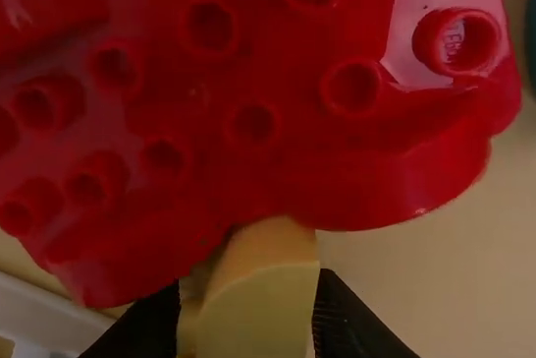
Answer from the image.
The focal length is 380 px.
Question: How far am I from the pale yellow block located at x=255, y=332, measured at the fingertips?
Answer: 3 cm

